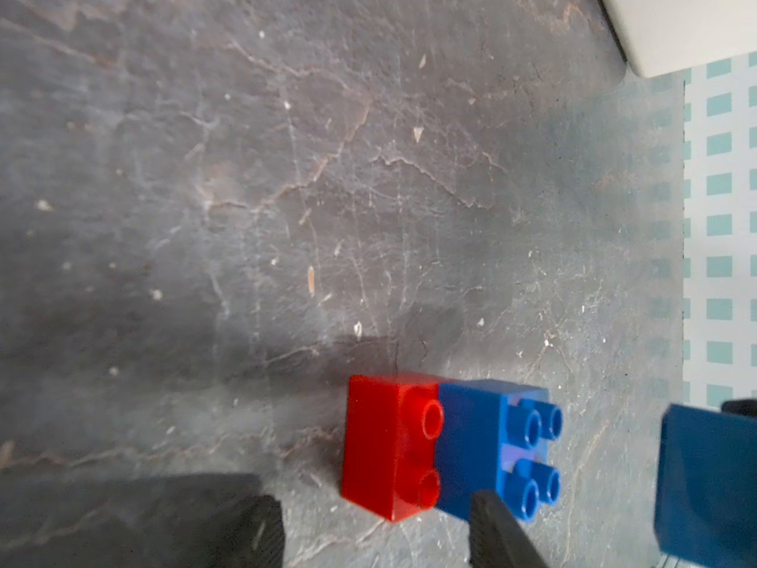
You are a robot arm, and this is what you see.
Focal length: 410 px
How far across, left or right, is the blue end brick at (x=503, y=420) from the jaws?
right by 3.4 cm
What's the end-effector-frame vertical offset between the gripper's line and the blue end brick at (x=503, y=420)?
up by 1.2 cm
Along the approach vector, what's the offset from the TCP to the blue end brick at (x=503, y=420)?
about 1.7 cm
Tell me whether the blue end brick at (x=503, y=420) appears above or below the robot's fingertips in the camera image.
above
